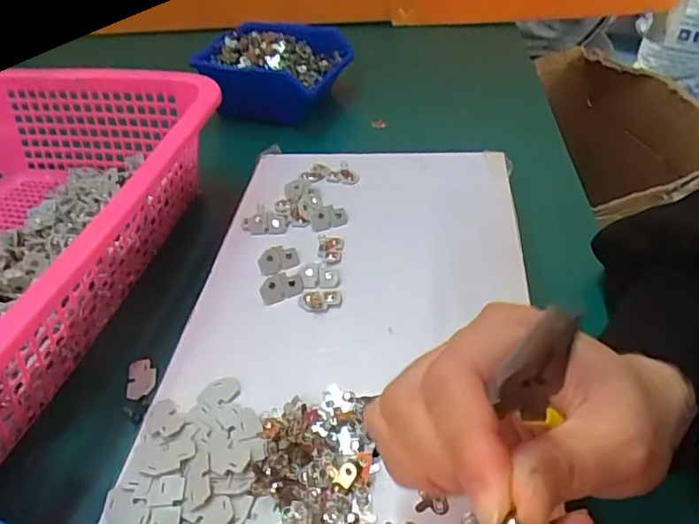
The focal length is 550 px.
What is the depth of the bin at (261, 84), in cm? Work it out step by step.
Edges: (189, 58), (345, 67)
Physical size ≈ 16.9 cm
Size in the image = √((345 − 189)² + (67 − 58)²) = 156 px
Distance from the camera = focal length × physical size / size in the image = 550 × 16.9 / 156 = 59.6 cm
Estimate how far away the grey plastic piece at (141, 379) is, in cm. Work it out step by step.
Edges: (143, 358), (138, 400)
Physical size ≈ 2.5 cm
Size in the image = √((143 − 138)² + (400 − 358)²) = 42 px
Distance from the camera = focal length × physical size / size in the image = 550 × 2.5 / 42 = 32.7 cm
